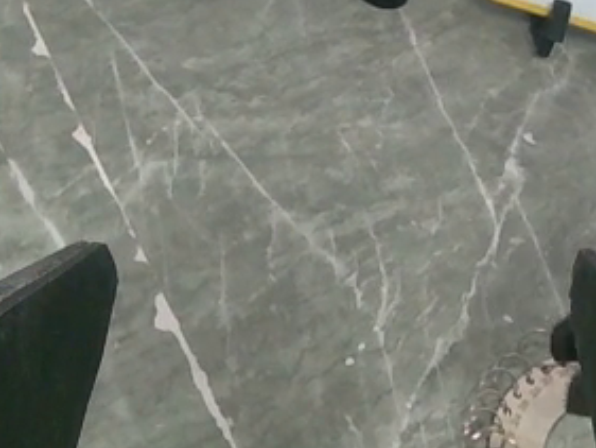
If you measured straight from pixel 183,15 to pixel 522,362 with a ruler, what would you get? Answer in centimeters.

30.1 cm.

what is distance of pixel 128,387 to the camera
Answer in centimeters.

38.8 cm.

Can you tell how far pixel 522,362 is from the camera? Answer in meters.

0.428 m.

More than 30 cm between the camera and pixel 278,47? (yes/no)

Yes.

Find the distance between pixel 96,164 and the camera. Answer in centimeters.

45.7 cm.

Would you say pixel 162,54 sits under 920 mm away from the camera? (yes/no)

Yes.

